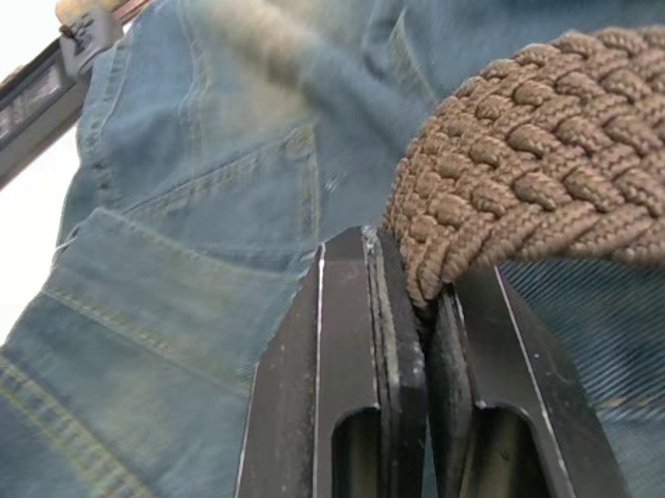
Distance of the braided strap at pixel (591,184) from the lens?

About 0.061 metres.

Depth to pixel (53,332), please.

Its depth is about 0.233 metres.

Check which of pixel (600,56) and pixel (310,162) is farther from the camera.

Pixel (310,162) is farther.

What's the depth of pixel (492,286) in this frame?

I'd estimate 0.071 metres.

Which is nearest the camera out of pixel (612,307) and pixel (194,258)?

It looks like pixel (612,307) is nearer.

